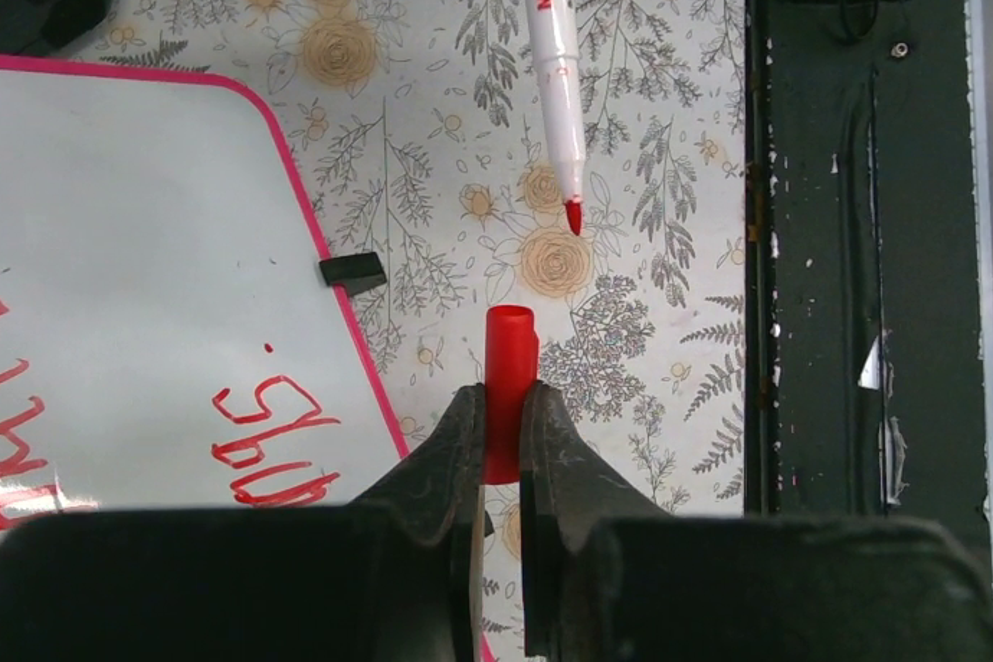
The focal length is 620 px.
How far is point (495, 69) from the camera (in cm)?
35.3
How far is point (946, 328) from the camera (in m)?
0.349
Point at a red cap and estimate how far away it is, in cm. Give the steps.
Pixel: (510, 354)
Edges: (510, 483), (512, 306)
Apparent size = √((512 − 510)² + (483 − 306)²) = 177 px
Real size ≈ 3.8 cm
Depth = focal length × real size ÷ apparent size = 620 × 3.8 ÷ 177 = 13.3 cm
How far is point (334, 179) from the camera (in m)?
0.346
